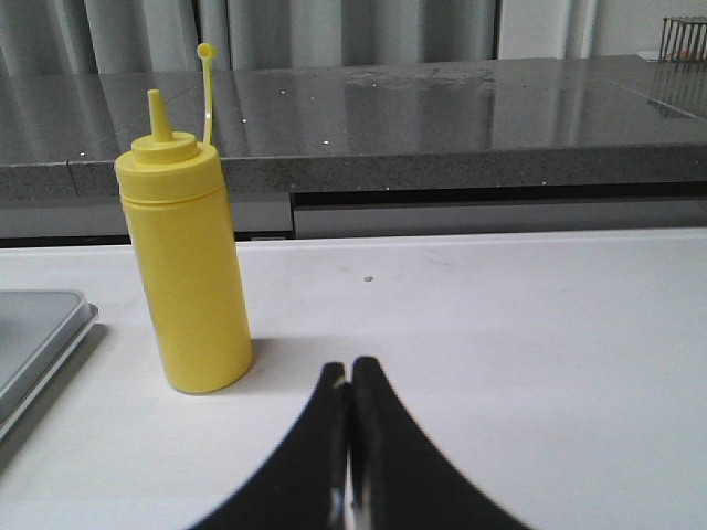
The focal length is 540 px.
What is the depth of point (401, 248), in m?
0.57
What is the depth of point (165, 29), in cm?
109.6
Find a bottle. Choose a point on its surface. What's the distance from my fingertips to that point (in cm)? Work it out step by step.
Where the fingertips would meet: at (363, 401), depth ≈ 11.7 cm
Bottle: at (170, 177), depth ≈ 31.0 cm
Ahead = object depth - fingertip depth = 31.0 - 11.7 = 19.3 cm
Right of the fingertips ≈ -10.5 cm
Down from the fingertips ≈ -7.5 cm
Straight-line distance = sqrt(ahead^2 + right^2 + down^2) = sqrt(19.3^2 + (-10.5)^2 + (-7.5)^2) = 23.2 cm
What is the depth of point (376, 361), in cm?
11.1
